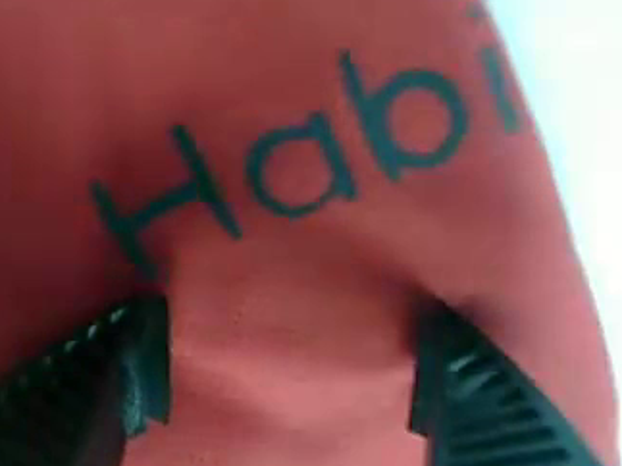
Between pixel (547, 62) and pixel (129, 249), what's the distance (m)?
About 0.07 m.
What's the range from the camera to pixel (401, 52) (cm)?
About 13 cm.
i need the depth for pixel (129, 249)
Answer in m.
About 0.13 m.
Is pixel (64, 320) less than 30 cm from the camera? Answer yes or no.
Yes.
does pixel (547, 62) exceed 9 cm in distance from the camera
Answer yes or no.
Yes.
